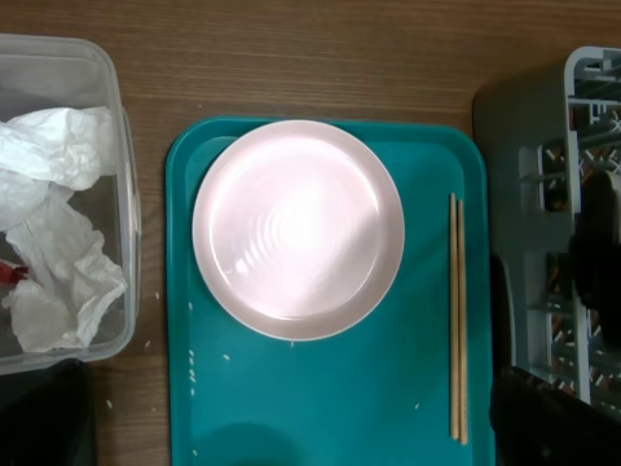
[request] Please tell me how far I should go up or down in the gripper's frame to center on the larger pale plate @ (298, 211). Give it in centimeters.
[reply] 7.5 centimeters down.
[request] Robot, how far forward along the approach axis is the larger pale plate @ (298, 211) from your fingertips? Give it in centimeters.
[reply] 27.6 centimeters.
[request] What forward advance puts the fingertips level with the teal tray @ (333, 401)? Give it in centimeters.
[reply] 20.6 centimeters.
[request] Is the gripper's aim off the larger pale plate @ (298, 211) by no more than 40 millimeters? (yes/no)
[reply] No.
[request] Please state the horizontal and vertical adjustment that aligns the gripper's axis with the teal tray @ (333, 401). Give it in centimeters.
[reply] 3.7 centimeters to the right, 23.3 centimeters down.
